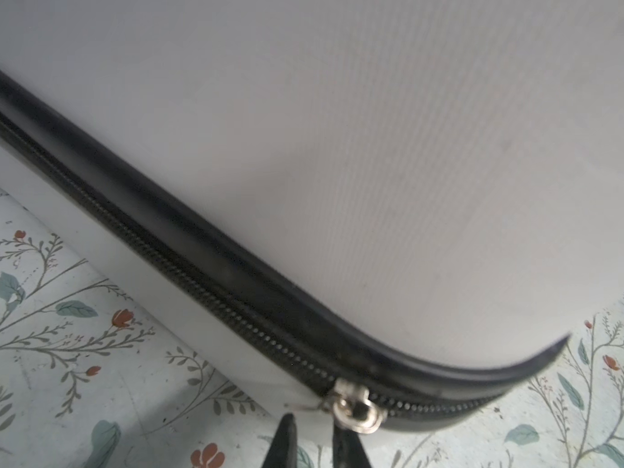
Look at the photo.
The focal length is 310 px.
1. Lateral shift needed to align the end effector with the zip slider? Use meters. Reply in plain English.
Something like 0.013 m right.
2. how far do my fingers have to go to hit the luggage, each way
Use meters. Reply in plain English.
Shift 0.009 m right, 0.077 m up and 0.016 m back.
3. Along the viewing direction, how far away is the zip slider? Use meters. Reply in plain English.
Its depth is about 0.071 m.
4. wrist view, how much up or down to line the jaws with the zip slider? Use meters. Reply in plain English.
It's 0.025 m up.
